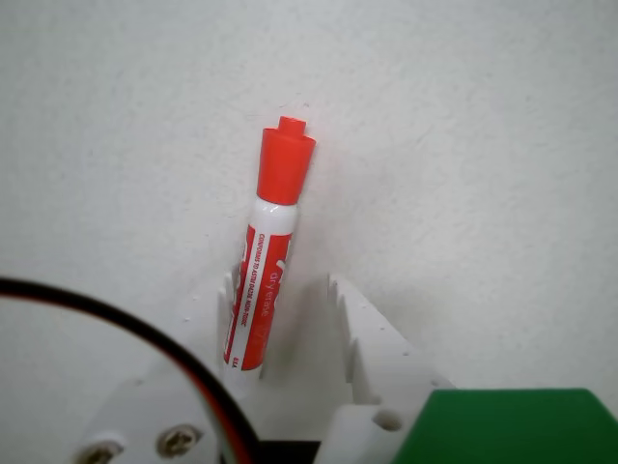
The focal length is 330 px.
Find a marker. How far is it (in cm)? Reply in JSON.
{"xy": [286, 145], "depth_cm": 10.5}
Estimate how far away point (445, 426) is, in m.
0.062
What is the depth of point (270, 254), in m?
0.120
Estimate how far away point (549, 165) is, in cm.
11.9
